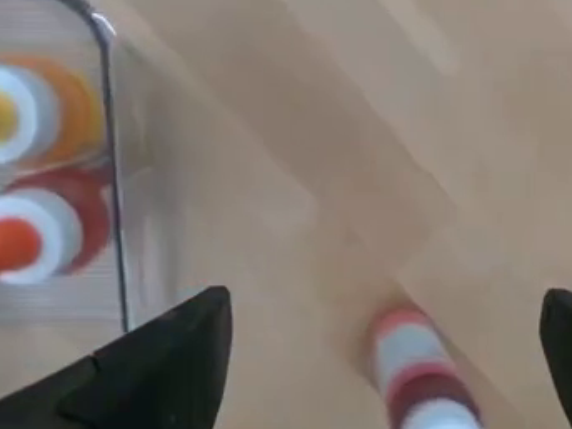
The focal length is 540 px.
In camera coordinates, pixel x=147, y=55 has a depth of 0.25 m.
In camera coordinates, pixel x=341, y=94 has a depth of 0.25 m.
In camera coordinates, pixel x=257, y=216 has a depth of 0.26 m.
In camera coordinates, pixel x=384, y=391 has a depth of 0.21 m.
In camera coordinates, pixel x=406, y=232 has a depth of 0.26 m.
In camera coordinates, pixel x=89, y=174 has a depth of 0.20 m.
